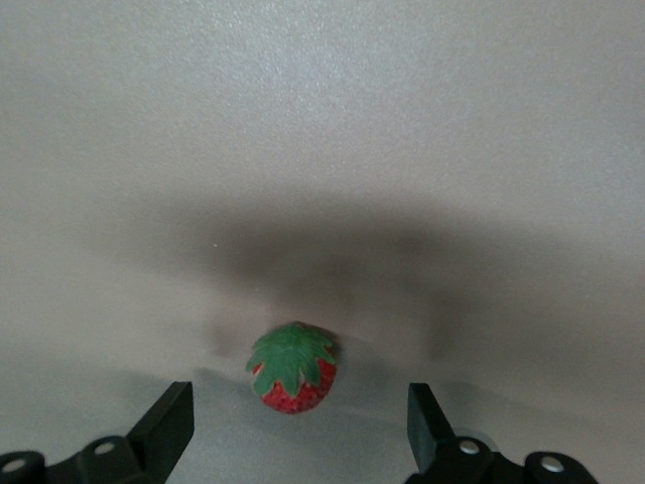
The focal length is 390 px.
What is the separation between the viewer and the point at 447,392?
0.16m

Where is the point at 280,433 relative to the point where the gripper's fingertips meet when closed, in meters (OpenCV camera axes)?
(-0.009, 0.017, 0.001)

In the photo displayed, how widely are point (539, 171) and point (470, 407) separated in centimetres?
9.8

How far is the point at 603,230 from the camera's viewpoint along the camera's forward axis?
0.14 metres

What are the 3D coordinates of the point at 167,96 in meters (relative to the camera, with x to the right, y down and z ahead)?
(-0.054, -0.051, 0.133)

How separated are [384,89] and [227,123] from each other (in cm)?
5.5

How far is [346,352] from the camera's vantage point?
0.16 metres

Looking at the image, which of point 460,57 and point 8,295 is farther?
point 8,295

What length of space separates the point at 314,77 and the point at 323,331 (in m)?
0.09

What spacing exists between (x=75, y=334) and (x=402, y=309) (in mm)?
131

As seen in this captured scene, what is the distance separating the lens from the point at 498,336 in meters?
0.15

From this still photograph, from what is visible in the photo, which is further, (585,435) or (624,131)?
(585,435)

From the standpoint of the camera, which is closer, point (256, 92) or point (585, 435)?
point (256, 92)

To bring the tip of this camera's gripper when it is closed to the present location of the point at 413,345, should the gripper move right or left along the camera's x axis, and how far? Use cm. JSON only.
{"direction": "right", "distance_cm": 4.5}

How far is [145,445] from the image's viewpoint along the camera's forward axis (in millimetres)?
114

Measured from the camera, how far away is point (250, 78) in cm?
13.1

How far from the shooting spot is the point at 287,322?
15.3cm

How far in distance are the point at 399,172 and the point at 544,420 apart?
0.12m

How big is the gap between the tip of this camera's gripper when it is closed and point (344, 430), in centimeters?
2.4

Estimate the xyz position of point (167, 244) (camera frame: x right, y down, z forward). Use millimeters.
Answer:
(-59, -1, 146)

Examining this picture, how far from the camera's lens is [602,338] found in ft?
0.50

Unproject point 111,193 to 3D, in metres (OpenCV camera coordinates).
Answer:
(-0.078, -0.019, 0.141)

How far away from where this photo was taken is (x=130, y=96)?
133 mm

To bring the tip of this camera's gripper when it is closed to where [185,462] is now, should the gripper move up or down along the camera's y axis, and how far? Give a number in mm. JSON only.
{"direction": "down", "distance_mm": 32}

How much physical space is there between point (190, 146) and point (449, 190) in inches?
3.66
